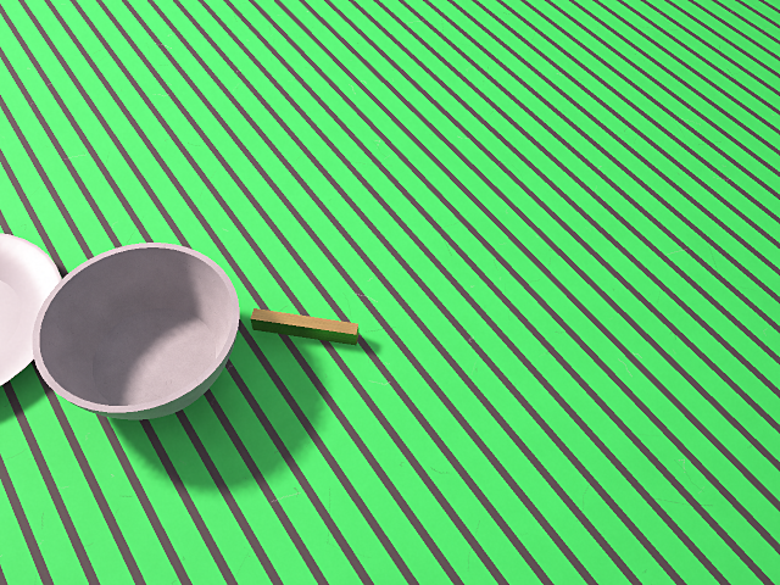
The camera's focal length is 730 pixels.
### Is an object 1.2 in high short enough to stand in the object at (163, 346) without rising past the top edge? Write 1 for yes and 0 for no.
1

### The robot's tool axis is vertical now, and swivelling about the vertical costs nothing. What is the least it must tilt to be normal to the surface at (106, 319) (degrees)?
63

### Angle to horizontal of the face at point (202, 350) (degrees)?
0

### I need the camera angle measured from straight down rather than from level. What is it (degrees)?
35

